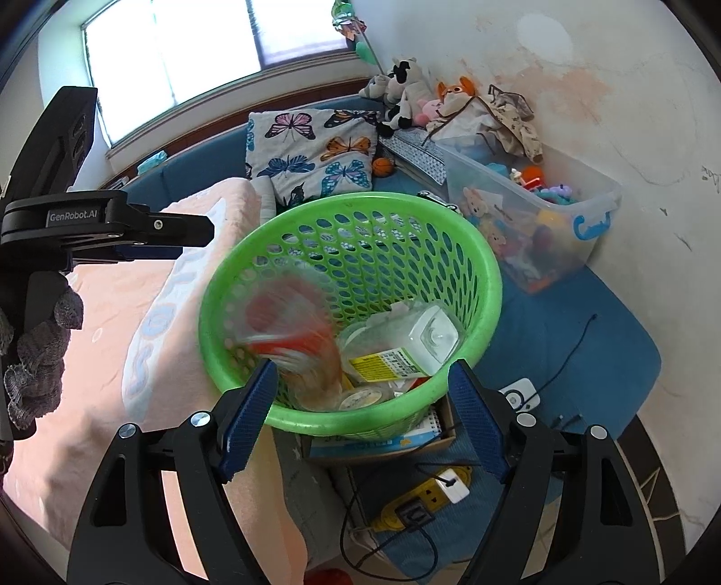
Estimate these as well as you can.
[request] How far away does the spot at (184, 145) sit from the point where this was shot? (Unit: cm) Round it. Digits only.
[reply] 118
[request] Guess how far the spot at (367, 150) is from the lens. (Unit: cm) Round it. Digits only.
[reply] 111
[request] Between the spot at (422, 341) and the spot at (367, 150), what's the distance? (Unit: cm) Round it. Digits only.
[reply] 112
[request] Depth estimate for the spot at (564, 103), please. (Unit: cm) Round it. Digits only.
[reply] 44
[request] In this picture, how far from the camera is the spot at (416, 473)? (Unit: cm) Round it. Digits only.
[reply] 35
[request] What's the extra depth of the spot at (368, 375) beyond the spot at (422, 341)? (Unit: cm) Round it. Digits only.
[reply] 7
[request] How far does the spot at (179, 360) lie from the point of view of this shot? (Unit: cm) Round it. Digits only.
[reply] 20
